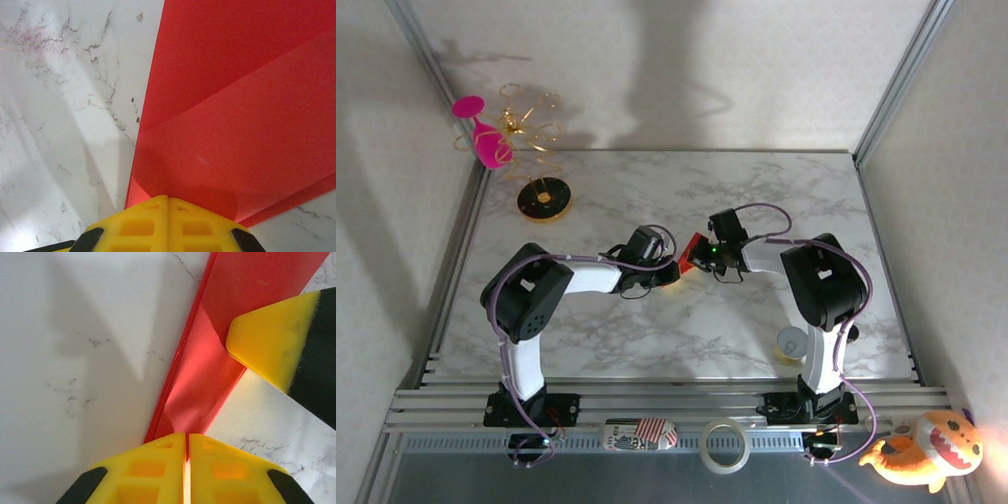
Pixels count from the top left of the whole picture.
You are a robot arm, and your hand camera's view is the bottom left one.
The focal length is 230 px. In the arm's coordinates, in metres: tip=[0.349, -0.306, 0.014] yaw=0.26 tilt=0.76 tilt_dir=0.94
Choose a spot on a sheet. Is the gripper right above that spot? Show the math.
Sheet: pixel (209, 347)
Spot straight below the gripper: (183, 443)
Error right in the image ≈ 0.012 m
Error up in the image ≈ 0.041 m
Image right, in the arm's axes = (cos(yaw), sin(yaw)) = (cos(0.26), sin(0.26)) = (0.966, 0.257)
Image up, in the arm's axes = (-sin(yaw), cos(yaw)) = (-0.257, 0.966)
Move = error right × image right + error up × image up = 0.012 × (0.966, 0.257) + 0.041 × (-0.257, 0.966) = (0.001, 0.043) m
Target = tip + move = (0.349, -0.306) + (0.001, 0.043) = (0.350, -0.263) m
Length of the move = √(0.001² + 0.043²) = 0.043 m
Lined up (within 0.02 m)? 0.043 ≥ 0.02, so no
